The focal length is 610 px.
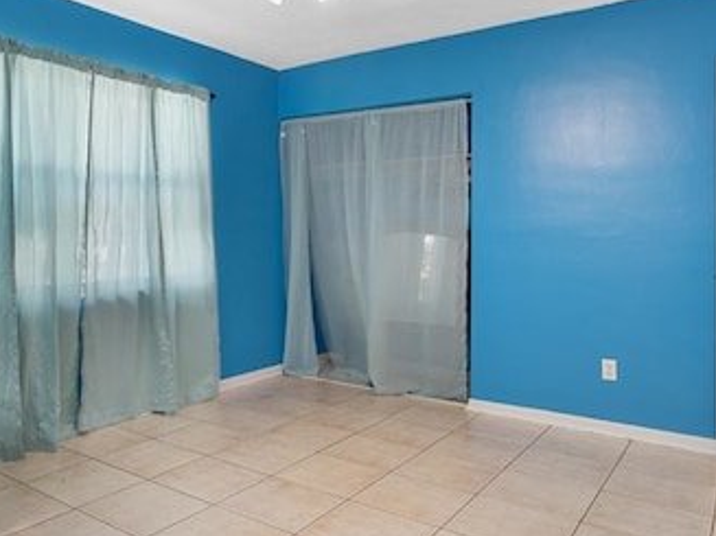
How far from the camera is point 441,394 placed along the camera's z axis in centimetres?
461

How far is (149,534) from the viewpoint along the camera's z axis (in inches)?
92.8

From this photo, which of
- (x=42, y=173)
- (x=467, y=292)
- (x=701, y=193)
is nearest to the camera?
(x=42, y=173)

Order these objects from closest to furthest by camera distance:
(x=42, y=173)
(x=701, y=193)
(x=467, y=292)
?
(x=42, y=173) < (x=701, y=193) < (x=467, y=292)

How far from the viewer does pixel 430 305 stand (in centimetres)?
461

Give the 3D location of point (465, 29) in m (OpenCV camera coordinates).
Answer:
(0.69, -1.63, 4.31)

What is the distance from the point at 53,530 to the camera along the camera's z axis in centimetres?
230

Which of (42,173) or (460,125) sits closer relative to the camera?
(42,173)

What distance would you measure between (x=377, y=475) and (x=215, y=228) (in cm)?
219

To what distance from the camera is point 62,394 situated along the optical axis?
328 centimetres

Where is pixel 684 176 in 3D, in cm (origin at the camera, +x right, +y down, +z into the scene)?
(175, -53, 385)

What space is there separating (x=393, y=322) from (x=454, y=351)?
473 millimetres

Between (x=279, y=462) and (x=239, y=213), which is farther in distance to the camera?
(x=239, y=213)

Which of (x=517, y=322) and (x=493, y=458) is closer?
(x=493, y=458)

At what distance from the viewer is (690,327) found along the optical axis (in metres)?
3.87

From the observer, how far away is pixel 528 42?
4.18 meters

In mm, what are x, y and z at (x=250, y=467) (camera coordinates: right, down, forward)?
(-569, 1026, 3132)

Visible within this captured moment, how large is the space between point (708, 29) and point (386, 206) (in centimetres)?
209

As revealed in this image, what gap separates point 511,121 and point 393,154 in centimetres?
84

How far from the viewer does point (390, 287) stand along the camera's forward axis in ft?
15.4

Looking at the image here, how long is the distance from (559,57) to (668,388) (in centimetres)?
205

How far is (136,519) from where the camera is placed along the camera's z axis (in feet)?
8.10

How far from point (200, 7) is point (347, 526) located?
115 inches
